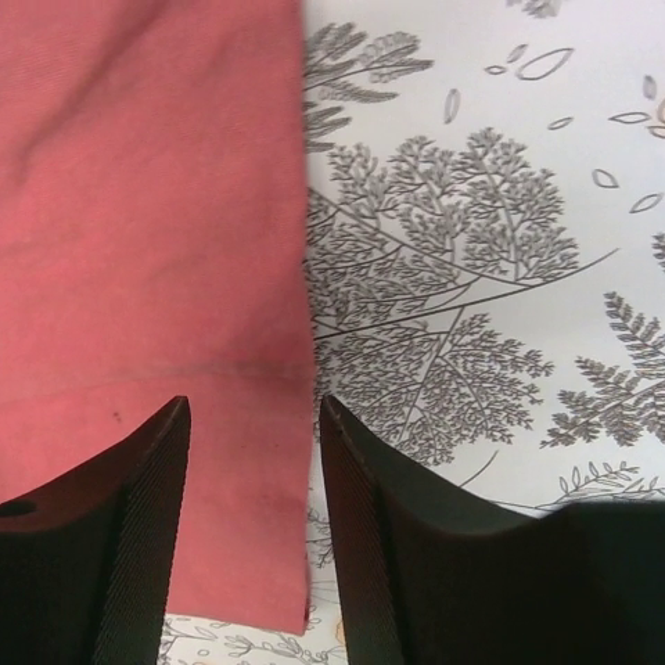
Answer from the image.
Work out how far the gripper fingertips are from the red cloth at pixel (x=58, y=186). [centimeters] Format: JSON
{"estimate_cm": 8.4}
